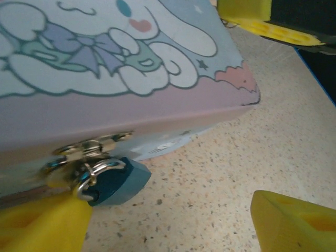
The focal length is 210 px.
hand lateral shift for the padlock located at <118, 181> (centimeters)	2.1 left
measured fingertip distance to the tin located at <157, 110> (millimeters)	52
